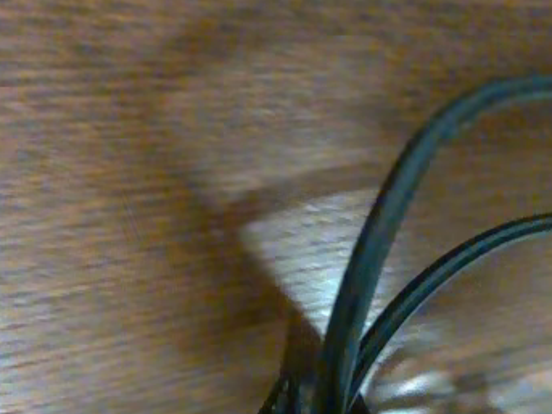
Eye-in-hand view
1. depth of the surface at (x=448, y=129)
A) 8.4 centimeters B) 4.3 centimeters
A
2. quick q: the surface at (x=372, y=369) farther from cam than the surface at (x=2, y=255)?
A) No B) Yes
B
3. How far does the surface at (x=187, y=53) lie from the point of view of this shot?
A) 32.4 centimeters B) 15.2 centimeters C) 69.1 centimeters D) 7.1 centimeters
D
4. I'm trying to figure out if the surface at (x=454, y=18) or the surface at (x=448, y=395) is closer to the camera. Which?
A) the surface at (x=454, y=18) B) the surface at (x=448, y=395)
A
